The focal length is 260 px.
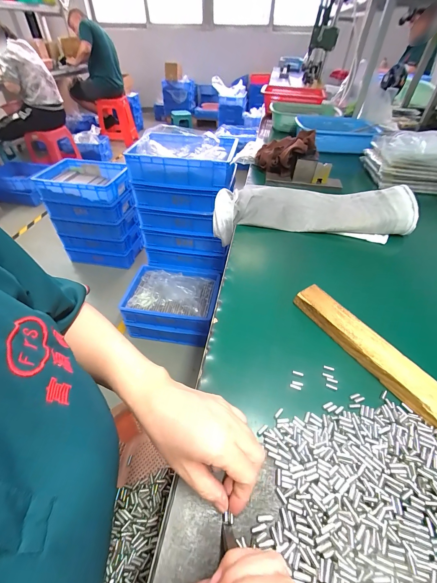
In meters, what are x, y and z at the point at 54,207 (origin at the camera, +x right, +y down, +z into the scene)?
(-0.812, -0.416, 1.300)

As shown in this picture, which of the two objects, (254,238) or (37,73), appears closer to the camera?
(254,238)

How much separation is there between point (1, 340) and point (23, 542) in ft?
0.36

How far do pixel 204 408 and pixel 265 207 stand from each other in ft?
1.48

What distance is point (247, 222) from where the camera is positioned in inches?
22.10

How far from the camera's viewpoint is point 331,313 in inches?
14.62

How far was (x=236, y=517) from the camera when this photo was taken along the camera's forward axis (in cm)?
22.5

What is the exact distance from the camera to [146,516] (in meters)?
0.32

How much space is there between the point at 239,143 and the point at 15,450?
2389mm

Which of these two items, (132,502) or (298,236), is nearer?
(132,502)

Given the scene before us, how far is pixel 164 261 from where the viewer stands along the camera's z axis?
1274 millimetres

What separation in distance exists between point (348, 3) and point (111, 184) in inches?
73.47

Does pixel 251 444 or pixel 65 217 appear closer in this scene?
pixel 251 444

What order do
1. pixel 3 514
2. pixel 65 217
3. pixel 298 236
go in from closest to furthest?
pixel 3 514 < pixel 298 236 < pixel 65 217

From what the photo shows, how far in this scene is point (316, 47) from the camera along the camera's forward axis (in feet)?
5.39

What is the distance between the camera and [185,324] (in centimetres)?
109.3

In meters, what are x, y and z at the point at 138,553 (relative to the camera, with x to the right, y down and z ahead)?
(-0.092, 0.302, 0.297)

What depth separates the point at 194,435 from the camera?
213mm

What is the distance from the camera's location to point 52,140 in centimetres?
206.7

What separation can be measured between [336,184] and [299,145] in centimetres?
14.4

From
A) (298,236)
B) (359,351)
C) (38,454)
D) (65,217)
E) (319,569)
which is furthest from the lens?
(65,217)

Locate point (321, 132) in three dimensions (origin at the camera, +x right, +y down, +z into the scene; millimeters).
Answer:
(334, -513, 852)

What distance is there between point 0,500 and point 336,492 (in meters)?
0.25
